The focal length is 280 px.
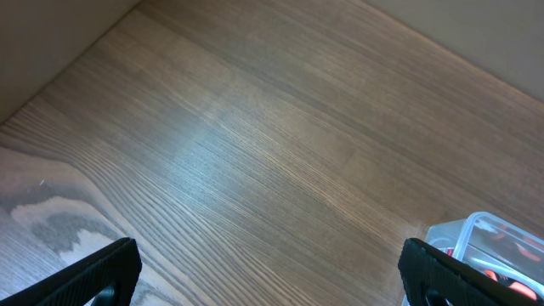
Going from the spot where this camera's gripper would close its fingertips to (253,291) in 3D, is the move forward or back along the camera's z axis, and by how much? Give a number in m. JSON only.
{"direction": "forward", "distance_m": 0.274}

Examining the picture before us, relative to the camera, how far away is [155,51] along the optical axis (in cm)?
47.3

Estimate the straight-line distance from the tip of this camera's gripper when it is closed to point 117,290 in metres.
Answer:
0.048

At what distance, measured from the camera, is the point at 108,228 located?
0.381 meters

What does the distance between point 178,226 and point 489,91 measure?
575 millimetres

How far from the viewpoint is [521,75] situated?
1.574 feet

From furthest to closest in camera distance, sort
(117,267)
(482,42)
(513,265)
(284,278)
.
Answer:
(482,42) > (513,265) > (284,278) > (117,267)

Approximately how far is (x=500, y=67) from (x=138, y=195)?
0.645m

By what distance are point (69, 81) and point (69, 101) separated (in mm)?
38

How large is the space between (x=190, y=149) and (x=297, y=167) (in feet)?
0.543

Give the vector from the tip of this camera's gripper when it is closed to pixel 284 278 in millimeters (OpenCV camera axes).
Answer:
(16, 137, 282)

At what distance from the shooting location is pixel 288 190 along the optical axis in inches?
16.30

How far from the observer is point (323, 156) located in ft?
1.424

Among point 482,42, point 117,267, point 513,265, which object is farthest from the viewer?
point 482,42

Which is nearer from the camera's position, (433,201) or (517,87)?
(433,201)

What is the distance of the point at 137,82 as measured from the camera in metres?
0.453

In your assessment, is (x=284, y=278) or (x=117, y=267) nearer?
(x=117, y=267)

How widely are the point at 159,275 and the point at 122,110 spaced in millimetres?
258

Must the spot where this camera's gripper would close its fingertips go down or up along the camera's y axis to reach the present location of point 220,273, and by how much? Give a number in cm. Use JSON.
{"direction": "down", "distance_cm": 12.9}

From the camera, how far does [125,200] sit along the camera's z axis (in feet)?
1.292

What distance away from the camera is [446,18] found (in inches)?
18.70

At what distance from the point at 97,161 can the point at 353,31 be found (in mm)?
490

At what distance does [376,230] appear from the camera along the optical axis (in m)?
0.405

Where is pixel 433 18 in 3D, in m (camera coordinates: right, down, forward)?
(0.286, -0.242, 0.488)

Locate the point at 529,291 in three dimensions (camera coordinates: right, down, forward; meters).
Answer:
(0.361, 0.194, 0.386)

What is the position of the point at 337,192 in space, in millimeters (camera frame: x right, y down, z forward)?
(97, 59, 418)

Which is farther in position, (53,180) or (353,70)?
(353,70)
